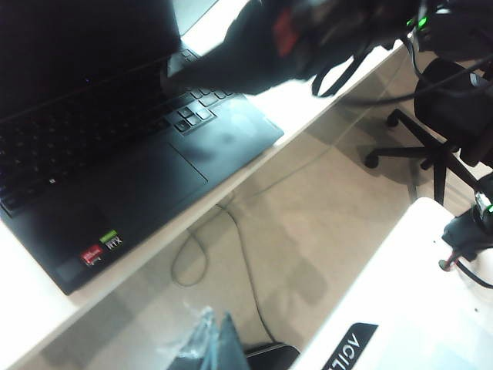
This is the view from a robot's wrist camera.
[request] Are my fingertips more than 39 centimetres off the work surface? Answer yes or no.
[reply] No.
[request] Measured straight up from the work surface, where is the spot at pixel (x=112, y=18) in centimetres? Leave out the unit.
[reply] 8.1
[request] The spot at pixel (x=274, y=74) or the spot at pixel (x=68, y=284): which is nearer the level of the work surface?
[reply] spot at pixel (x=68, y=284)
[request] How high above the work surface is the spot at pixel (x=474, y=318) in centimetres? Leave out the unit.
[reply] 0.0
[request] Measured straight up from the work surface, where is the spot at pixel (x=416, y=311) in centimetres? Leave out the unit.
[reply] 0.0
